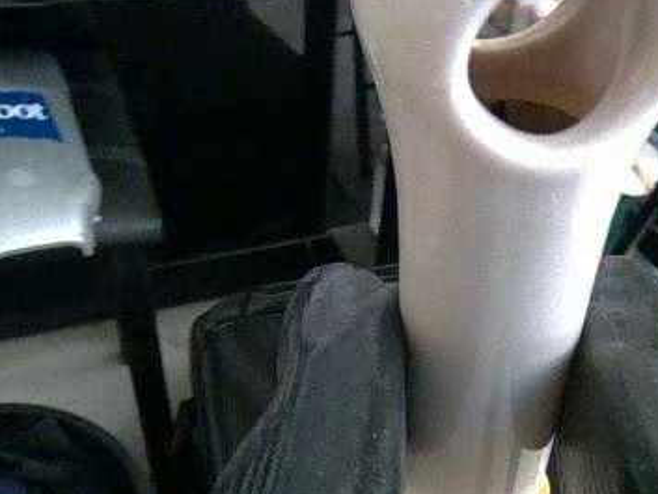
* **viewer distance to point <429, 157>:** 6.6 cm
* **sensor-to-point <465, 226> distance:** 6.8 cm
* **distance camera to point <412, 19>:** 6.0 cm
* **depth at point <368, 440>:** 6.6 cm
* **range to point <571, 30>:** 6.5 cm
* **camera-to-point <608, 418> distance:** 6.7 cm
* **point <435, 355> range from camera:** 8.2 cm
